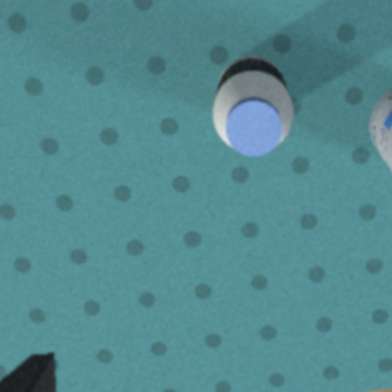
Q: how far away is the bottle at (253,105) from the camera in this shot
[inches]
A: 14.1
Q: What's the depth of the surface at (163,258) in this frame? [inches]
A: 20.4
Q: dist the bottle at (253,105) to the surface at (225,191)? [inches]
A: 5.8
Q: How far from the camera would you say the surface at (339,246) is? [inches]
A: 19.9
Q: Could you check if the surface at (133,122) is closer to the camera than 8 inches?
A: no
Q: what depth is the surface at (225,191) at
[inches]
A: 19.6
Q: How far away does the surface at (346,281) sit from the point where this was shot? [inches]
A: 20.3
